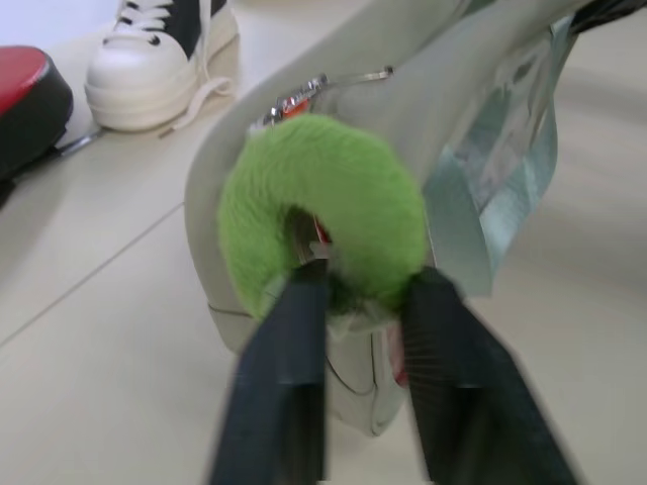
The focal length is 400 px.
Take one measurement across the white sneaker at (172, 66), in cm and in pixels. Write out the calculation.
True size: about 15.9 cm
Opposite edges: (88, 66), (238, 66)
Apparent size = 238 - 88 = 150 px
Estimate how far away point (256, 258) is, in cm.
9.2
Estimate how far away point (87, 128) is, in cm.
38.0
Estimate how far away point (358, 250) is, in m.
0.08
